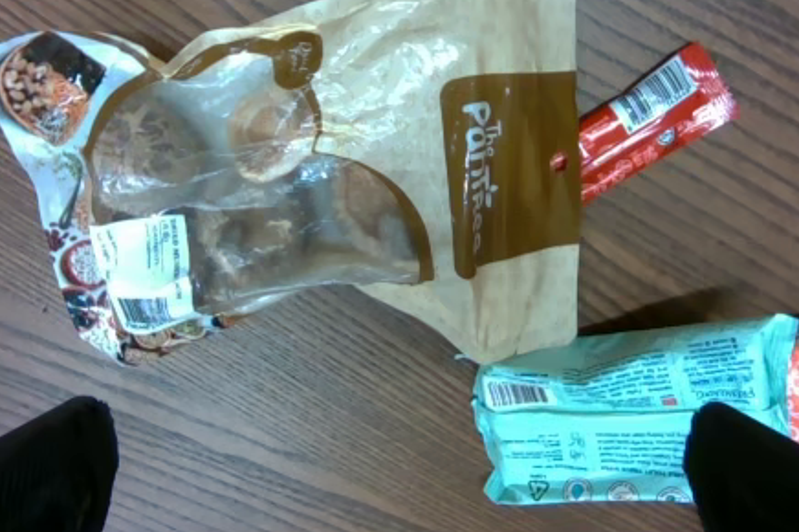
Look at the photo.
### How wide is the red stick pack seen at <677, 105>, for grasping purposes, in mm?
30 mm.

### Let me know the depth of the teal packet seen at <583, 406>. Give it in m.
0.24 m.

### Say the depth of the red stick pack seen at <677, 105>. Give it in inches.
9 in.

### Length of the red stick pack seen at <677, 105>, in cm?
6 cm.

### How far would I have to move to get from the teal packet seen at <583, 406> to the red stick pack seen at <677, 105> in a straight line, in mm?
126 mm.

